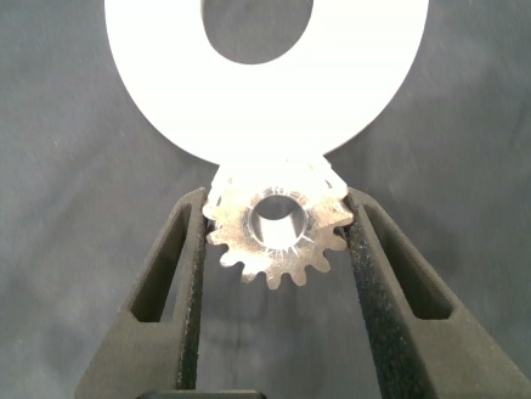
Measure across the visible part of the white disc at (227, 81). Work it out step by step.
Physical size ~ 12.6 cm
Edges: (123, 81), (402, 81)
Size in pixels = 402 - 123 = 279 px
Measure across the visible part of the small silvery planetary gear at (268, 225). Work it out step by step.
Physical size ~ 3.8 cm
Edges: (214, 229), (351, 220)
Size in pixels = sqrt((351 - 214)**2 + (229 - 220)**2) = 137 px
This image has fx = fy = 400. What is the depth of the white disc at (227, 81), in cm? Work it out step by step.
Distance from the camera = focal length * physical size / size in pixels = 400 * 12.6 / 279 = 18.1 cm
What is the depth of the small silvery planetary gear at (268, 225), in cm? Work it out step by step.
Distance from the camera = focal length * physical size / size in pixels = 400 * 3.8 / 137 = 11.1 cm
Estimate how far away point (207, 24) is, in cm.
17.9
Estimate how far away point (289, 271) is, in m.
0.114
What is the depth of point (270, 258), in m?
0.113
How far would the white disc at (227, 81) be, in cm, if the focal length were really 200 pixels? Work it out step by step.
Distance from the camera = focal length * physical size / size in pixels = 200 * 12.6 / 279 = 9.0 cm
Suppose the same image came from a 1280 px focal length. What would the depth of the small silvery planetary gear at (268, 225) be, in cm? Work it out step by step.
Distance from the camera = focal length * physical size / size in pixels = 1280 * 3.8 / 137 = 35.5 cm
